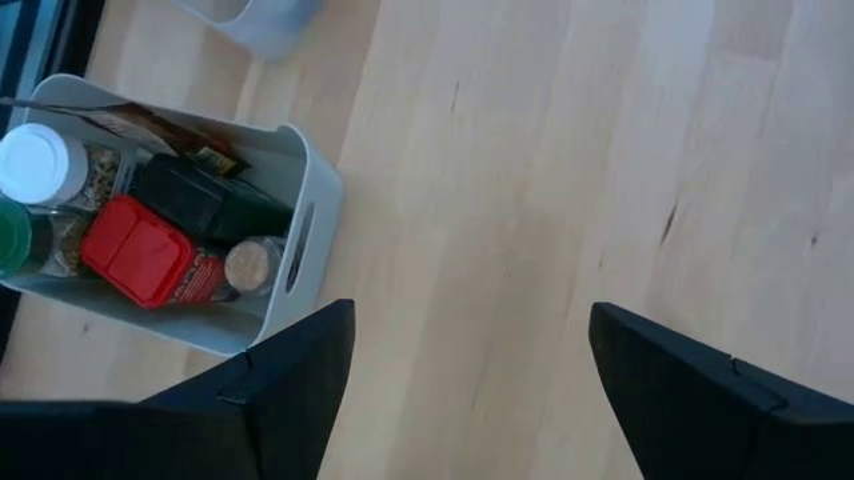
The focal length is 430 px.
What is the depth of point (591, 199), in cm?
29.8
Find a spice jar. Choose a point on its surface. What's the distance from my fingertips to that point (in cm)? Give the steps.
Where the fingertips would meet: at (471, 320), depth: about 11.0 cm
Spice jar: at (60, 171), depth: about 23.4 cm
Forward = object depth - fingertip depth = 23.4 - 11.0 = 12.4 cm
Right of the fingertips: about -21.3 cm
Down from the fingertips: about -5.9 cm
Total distance = sqrt(forward^2 + right^2 + down^2) = sqrt(12.4^2 + (-21.3)^2 + (-5.9)^2) = 25.3 cm
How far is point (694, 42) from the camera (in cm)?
29.5
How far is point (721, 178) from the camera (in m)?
0.287
